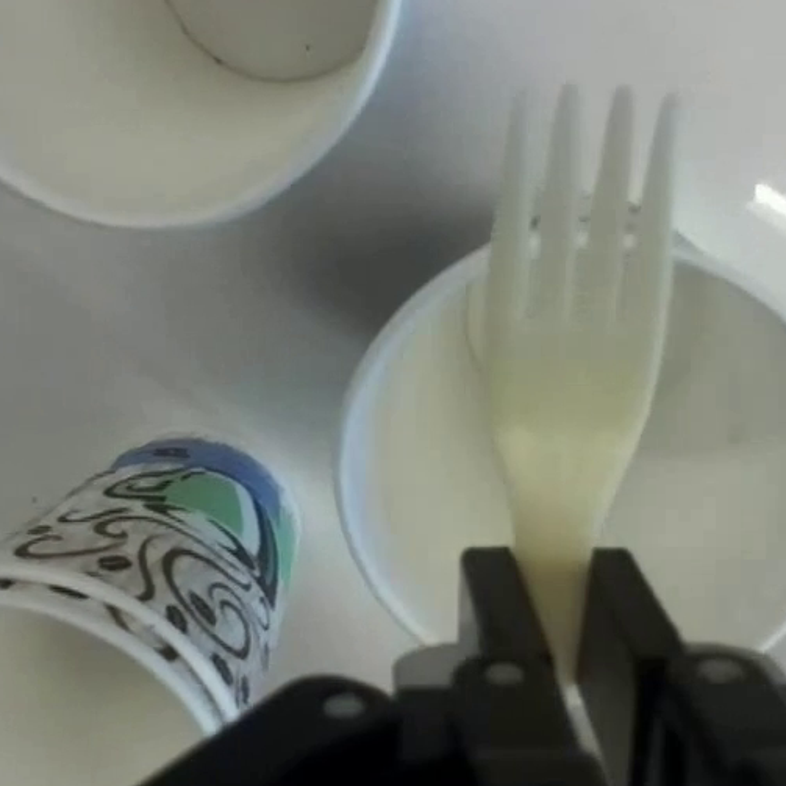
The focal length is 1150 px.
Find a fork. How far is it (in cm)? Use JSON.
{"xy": [572, 302], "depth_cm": 16.4}
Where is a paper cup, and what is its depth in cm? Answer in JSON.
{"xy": [38, 677], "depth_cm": 27.1}
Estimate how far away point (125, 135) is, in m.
0.22
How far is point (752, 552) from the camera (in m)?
0.20
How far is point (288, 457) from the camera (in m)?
0.33
